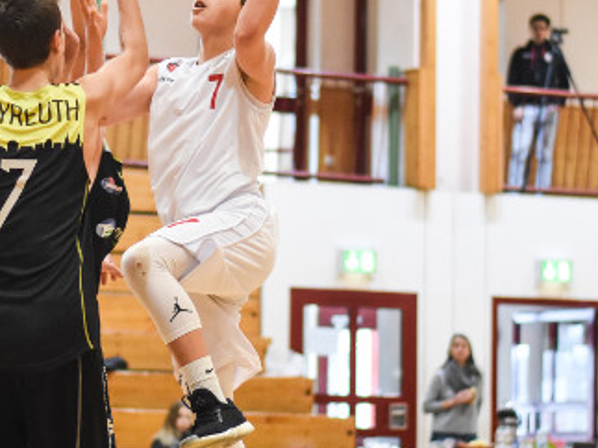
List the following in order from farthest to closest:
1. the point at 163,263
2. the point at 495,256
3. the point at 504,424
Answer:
the point at 495,256 > the point at 504,424 > the point at 163,263

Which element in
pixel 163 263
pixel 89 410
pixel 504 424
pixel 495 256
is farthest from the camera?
pixel 495 256

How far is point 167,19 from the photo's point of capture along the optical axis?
17.4m

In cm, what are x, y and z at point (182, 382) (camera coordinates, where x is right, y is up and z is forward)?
(-32, -44, 518)

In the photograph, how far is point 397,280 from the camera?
16.8 m

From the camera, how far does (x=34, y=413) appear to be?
169 inches

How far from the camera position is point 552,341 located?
17.9m

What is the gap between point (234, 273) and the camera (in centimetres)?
539

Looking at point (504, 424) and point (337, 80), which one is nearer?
point (504, 424)

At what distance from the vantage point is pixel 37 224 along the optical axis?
14.2ft

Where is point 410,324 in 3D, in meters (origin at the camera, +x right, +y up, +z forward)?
(0.99, -0.91, 16.84)

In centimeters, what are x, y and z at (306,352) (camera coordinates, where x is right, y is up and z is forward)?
(6, -113, 1642)

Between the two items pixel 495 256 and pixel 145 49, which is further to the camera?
pixel 495 256

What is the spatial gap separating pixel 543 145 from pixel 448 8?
158 centimetres

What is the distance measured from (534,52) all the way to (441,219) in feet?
6.35

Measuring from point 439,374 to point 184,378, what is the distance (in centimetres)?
1037

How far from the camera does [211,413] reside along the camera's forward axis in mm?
5018

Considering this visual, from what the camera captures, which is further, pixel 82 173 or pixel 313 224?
pixel 313 224

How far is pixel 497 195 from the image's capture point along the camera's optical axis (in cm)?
1723

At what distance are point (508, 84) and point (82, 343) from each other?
13.8 m

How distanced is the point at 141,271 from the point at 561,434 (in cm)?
1312

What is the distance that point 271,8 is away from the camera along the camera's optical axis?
207 inches

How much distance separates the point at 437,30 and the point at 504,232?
6.40 ft
